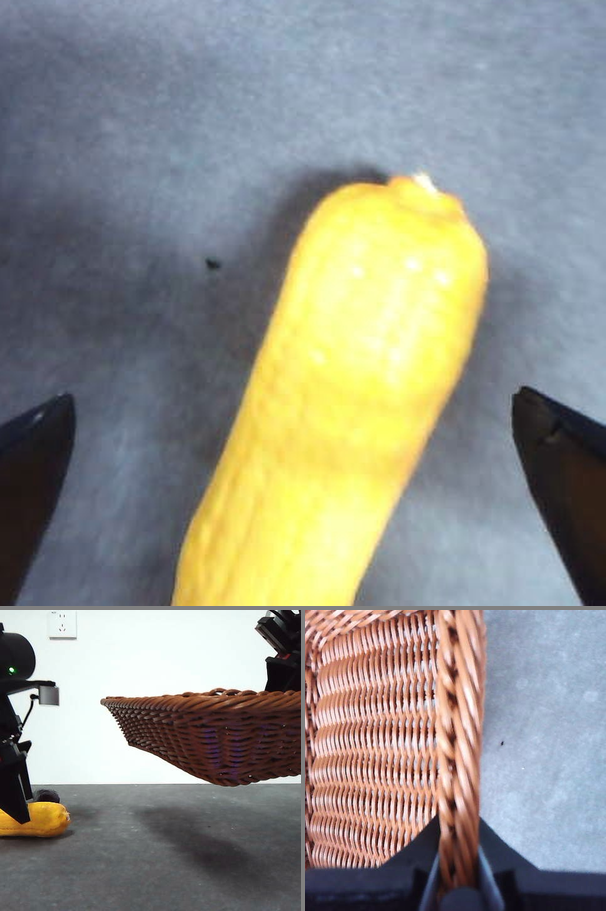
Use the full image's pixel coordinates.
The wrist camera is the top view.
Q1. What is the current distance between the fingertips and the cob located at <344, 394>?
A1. 1.3 centimeters

